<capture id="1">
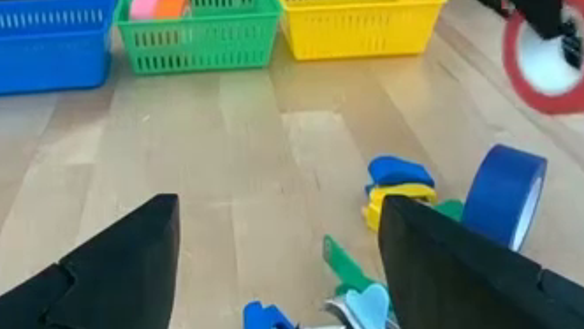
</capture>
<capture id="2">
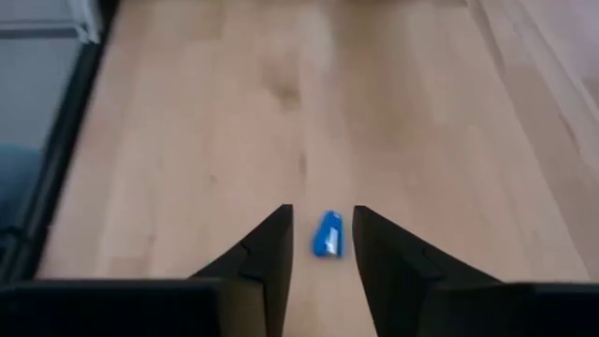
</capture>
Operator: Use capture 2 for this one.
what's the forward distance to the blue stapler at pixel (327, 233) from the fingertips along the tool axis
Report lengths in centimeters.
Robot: 13.3 centimeters
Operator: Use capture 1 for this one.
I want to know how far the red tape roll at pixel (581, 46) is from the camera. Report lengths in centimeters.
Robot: 24.8 centimeters
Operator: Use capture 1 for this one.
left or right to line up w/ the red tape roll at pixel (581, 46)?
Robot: right
